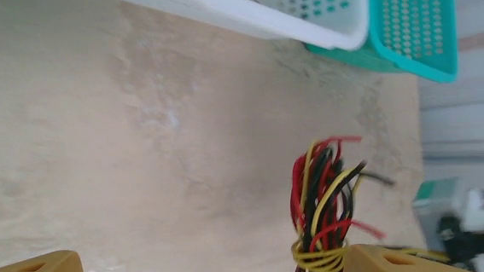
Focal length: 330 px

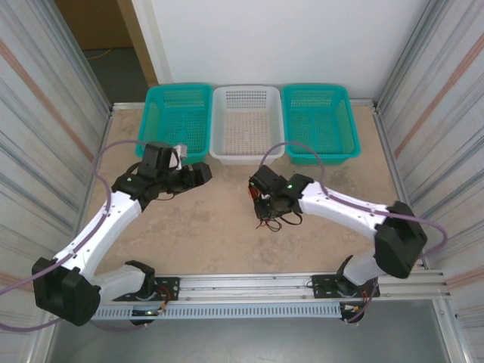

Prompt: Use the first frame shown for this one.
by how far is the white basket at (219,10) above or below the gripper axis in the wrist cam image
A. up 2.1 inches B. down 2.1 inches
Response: A

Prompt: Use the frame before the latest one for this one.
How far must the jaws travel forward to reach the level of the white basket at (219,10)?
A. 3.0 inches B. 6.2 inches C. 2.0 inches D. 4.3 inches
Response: B

